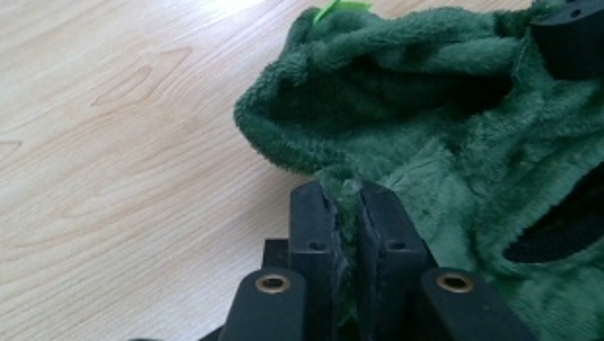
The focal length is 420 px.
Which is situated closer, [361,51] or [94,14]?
[361,51]

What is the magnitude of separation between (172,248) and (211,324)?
37 mm

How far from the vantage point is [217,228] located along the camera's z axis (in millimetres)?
185

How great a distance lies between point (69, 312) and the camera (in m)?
0.164

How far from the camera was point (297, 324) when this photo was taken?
2.37 inches

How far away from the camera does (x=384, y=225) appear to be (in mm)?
83

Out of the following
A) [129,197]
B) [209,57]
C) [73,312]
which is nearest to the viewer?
[73,312]

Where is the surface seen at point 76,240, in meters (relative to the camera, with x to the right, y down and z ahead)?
(-0.098, 0.030, 0.180)

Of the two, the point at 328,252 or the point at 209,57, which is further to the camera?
the point at 209,57

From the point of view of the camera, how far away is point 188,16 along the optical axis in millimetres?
252

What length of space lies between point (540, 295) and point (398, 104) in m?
0.076

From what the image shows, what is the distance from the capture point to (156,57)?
235 mm

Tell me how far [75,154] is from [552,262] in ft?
0.662

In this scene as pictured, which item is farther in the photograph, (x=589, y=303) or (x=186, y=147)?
(x=186, y=147)

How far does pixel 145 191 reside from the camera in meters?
0.193

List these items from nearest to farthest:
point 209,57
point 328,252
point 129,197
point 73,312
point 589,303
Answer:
point 328,252 < point 589,303 < point 73,312 < point 129,197 < point 209,57

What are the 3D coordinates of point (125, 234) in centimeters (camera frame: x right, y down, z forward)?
(-7.7, 2.8, 18.2)

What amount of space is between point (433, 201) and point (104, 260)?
0.136 metres

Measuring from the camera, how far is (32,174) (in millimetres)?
195

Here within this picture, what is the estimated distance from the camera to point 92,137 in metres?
0.207

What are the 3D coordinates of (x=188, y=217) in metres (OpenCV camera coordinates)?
(-0.051, 0.021, 0.188)

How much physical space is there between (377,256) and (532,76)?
3.24 inches

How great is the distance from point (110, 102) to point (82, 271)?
9.0 centimetres
